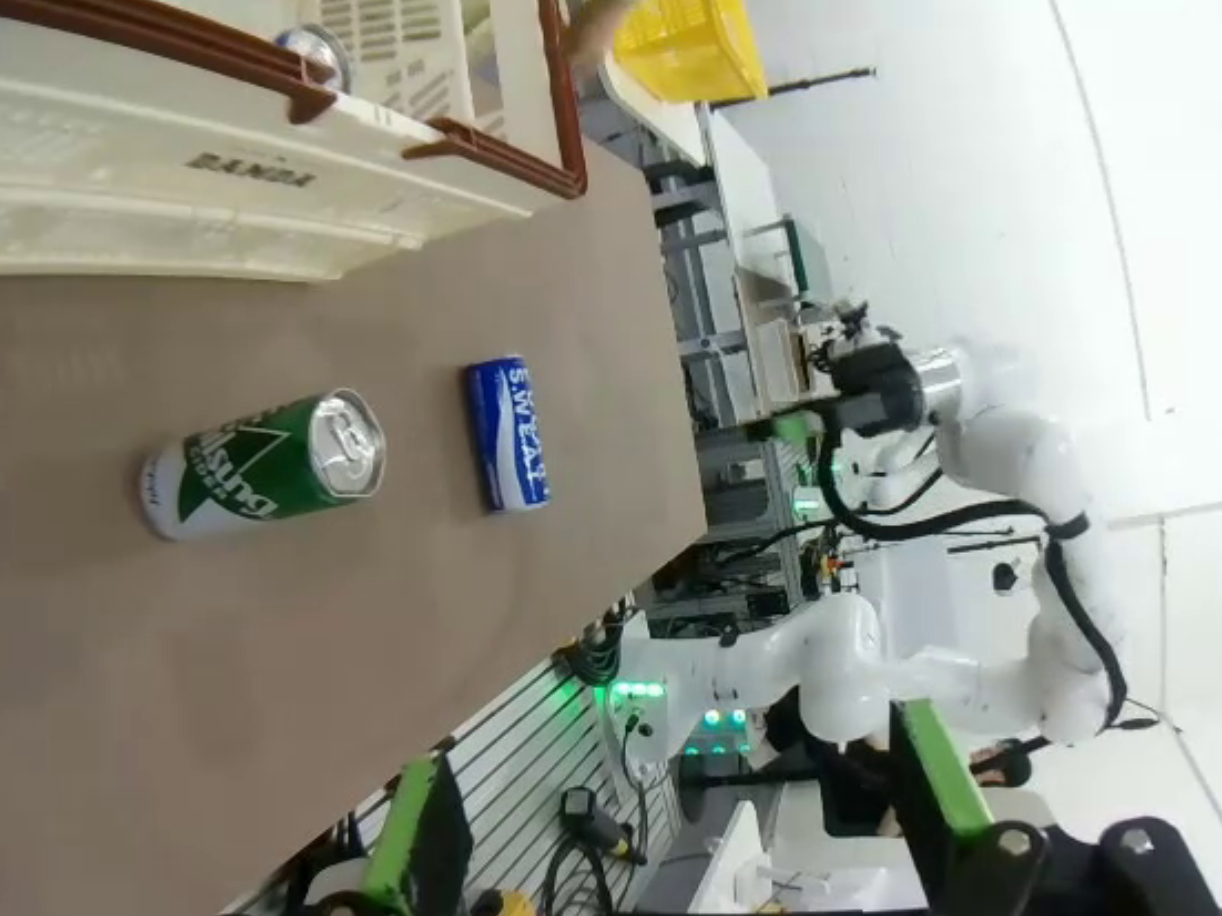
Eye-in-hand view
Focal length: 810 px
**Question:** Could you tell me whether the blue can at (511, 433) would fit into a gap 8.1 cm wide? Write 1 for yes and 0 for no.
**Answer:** 1

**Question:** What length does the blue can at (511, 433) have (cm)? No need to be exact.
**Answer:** 13 cm

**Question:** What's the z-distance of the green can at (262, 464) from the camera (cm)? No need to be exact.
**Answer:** 33 cm

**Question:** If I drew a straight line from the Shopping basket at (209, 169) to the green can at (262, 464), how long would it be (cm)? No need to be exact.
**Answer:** 13 cm

